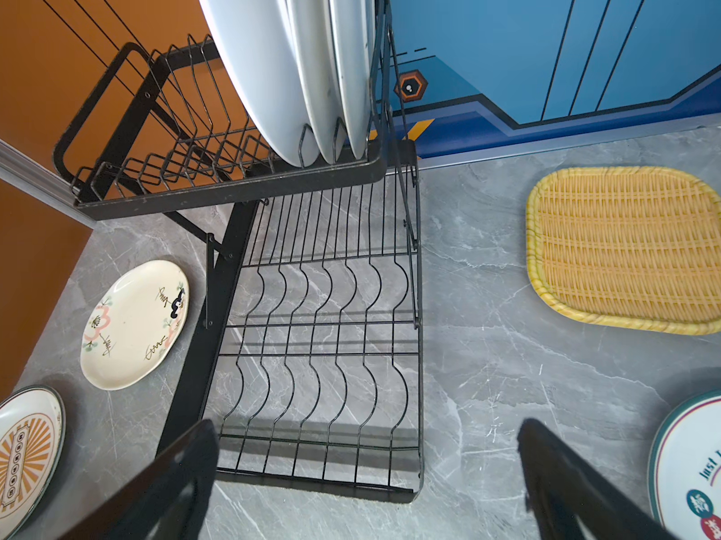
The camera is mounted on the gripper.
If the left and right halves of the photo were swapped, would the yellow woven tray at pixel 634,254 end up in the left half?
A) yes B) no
A)
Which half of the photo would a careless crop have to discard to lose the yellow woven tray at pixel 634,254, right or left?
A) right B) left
A)
